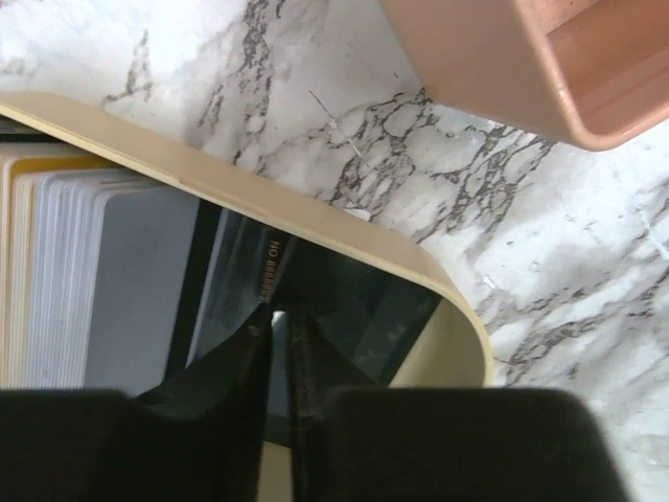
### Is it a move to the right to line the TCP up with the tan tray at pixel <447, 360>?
yep

